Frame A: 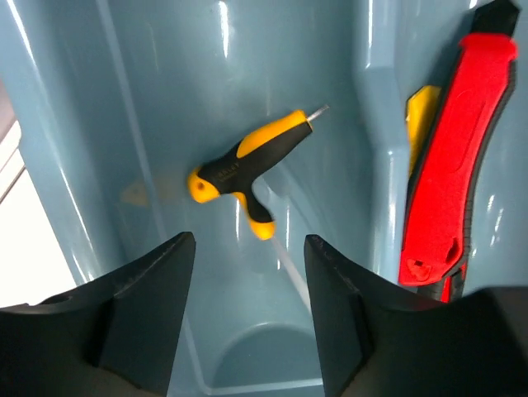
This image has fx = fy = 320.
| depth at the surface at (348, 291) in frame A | 8.1 cm |
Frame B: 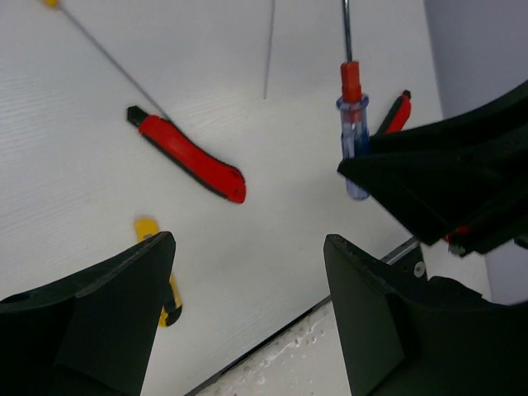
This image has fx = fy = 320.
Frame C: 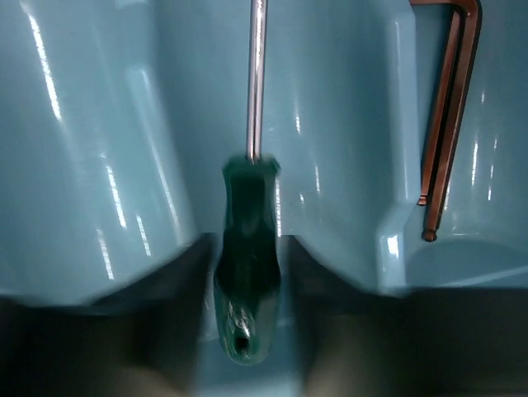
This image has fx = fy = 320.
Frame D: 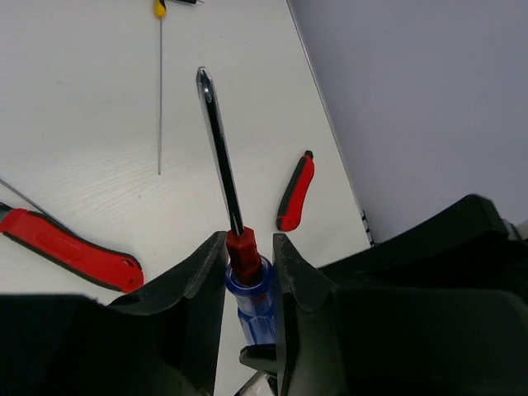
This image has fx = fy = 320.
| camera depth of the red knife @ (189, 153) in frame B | 35.0 cm |
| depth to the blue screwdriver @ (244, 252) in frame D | 12.3 cm |
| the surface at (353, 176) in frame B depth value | 22.3 cm |
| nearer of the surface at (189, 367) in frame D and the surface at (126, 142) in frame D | the surface at (189, 367) in frame D |
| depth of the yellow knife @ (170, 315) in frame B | 36.6 cm |
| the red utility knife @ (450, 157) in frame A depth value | 17.0 cm |
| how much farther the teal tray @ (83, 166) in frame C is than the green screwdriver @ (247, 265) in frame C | 8.4 cm |
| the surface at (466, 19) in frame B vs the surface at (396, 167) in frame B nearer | the surface at (396, 167) in frame B |
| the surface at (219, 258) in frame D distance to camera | 12.3 cm |
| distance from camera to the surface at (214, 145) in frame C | 21.5 cm |
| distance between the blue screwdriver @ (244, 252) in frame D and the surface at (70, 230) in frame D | 26.9 cm |
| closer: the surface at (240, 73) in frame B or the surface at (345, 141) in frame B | the surface at (345, 141) in frame B |
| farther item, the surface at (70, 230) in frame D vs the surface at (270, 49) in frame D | the surface at (270, 49) in frame D |
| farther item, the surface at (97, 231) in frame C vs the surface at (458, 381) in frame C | the surface at (97, 231) in frame C |
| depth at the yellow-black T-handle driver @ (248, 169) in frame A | 17.6 cm |
